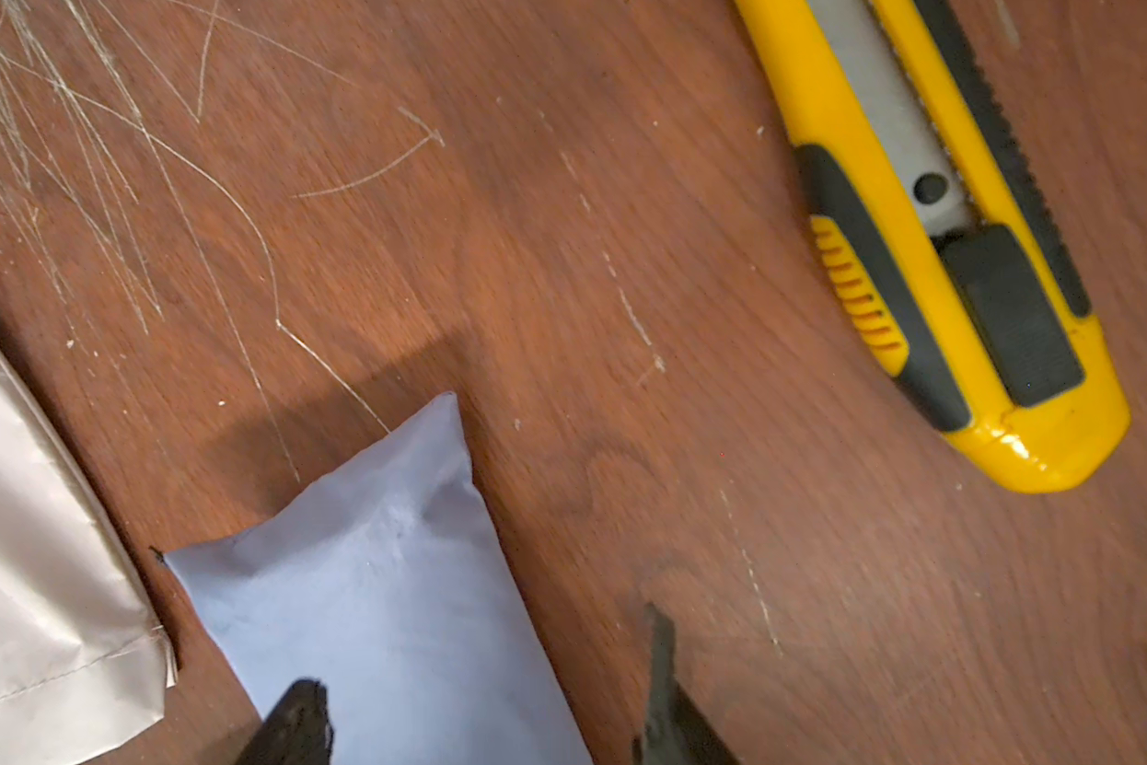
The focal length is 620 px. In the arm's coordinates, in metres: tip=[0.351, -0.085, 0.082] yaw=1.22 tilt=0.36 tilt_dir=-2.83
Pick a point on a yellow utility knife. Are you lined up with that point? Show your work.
Yellow utility knife: pixel (951, 268)
Spot straight below the gripper: (562, 513)
Gap right in the picture ≈ 0.076 m
Gap up in the picture ≈ 0.064 m
Picture right, in the arm's axes = (cos(yaw), sin(yaw)) = (cos(1.22), sin(1.22)) = (0.344, 0.939)
Picture up, in the arm's axes = (-sin(yaw), cos(yaw)) = (-0.939, 0.344)
Move = gap right · picture right + gap up · picture up = 0.076 · (0.344, 0.939) + 0.064 · (-0.939, 0.344) = (-0.034, 0.093) m
Goal = tip + move = (0.351, -0.085) + (-0.034, 0.093) = (0.317, 0.008) m
Distance to move = √((-0.034)² + 0.093²) = 0.099 m
Lined up (within 0.02 m)? 0.099 ≥ 0.02, so no
